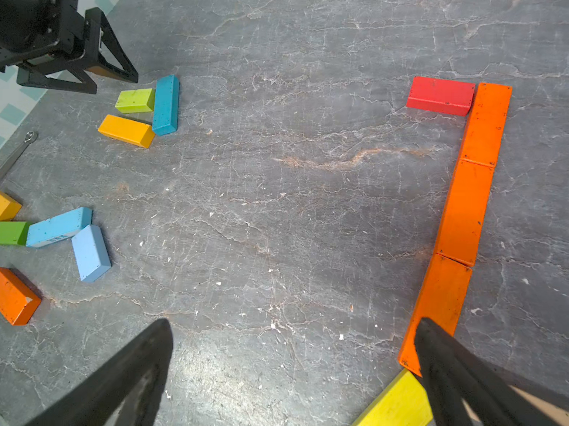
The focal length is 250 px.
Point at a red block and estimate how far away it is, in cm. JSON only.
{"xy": [439, 96], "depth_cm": 26.4}
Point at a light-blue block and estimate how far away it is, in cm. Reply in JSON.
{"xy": [62, 226], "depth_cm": 32.4}
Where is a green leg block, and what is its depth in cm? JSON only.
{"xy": [136, 100], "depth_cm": 37.5}
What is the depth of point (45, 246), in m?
0.34
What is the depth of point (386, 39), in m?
0.32
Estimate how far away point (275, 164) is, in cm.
29.8
